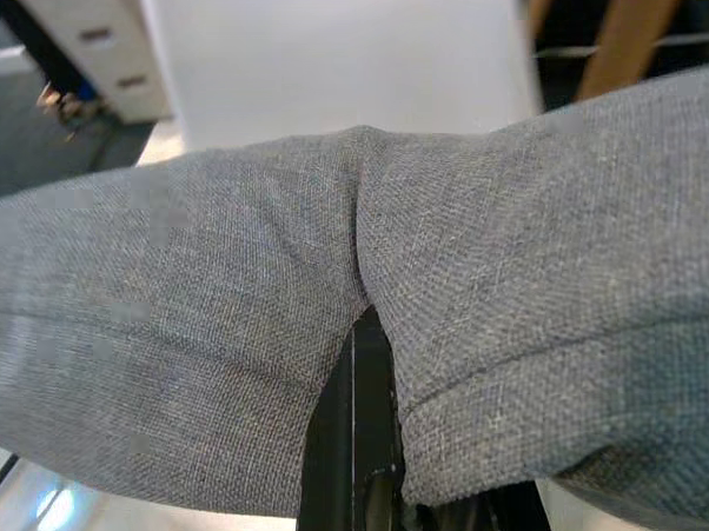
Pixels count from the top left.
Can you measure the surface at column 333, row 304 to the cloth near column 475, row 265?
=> About 40 mm
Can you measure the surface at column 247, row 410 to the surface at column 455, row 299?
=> About 49 mm
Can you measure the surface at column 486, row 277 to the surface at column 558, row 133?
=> About 32 mm
